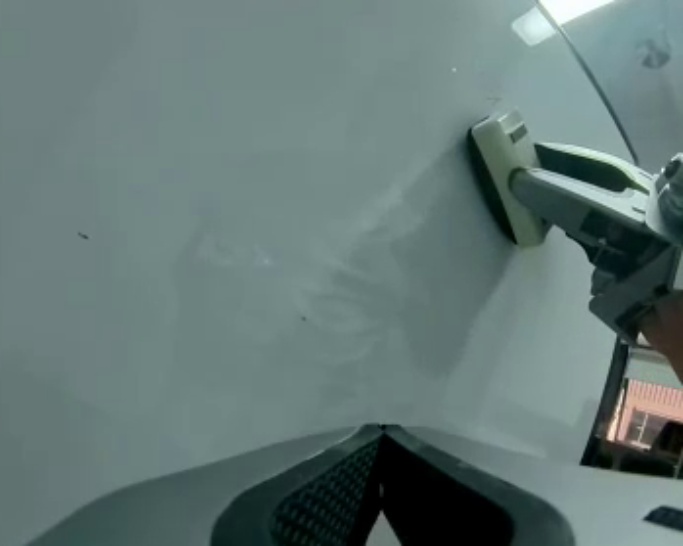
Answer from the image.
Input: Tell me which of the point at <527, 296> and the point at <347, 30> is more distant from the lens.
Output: point at <527, 296>
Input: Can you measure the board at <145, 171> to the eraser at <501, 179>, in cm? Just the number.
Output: 23.5
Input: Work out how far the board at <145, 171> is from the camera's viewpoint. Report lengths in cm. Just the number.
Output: 14.0
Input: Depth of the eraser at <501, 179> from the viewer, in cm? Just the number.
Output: 20.2
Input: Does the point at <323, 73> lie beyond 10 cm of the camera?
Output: yes
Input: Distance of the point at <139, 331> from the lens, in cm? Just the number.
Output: 14.1
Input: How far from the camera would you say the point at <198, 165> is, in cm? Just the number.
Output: 15.1
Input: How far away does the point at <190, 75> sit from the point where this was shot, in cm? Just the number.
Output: 14.6
